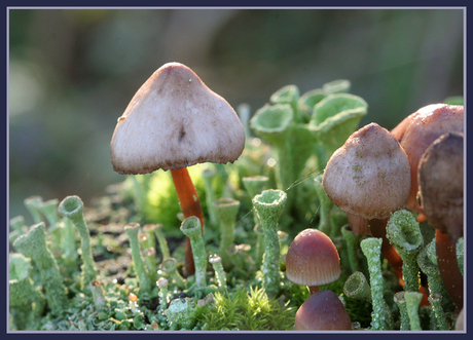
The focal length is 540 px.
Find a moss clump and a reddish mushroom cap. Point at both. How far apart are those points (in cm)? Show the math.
Moss clump: at (248, 311), depth: about 7.8 cm
Reddish mushroom cap: at (426, 136), depth: about 7.2 cm
Difference across the image: about 3.5 cm
Depth difference = 7.8 - 7.2 = 0.6 cm
Total distance = sqrt(difference across the image^2 + depth difference^2) = sqrt(3.5^2 + 0.6^2) = 3.6 cm
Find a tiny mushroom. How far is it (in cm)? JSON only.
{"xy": [176, 133], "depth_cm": 7.3}
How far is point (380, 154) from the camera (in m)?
0.07
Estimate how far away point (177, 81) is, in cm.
7.6
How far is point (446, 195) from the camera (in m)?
0.06
